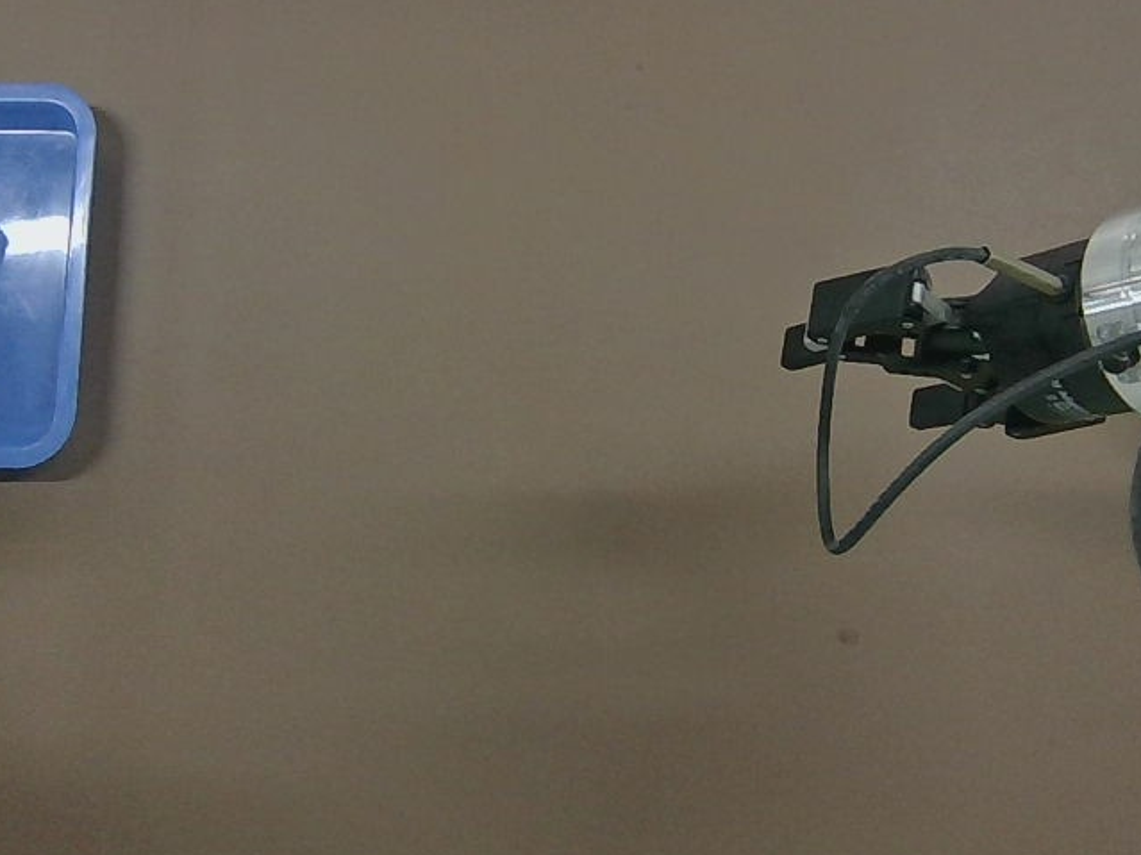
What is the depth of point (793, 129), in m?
0.899
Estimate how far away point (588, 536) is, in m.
0.858
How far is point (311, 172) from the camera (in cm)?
89.3
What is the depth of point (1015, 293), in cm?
50.6
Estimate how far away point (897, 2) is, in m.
0.924
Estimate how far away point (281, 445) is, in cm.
86.0
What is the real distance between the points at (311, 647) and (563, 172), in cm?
37.8
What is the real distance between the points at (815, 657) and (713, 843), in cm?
14.1
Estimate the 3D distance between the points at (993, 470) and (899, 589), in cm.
10.8
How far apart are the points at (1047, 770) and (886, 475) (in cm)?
22.7
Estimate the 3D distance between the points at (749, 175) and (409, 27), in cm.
27.6
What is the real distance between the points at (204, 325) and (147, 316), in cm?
4.0
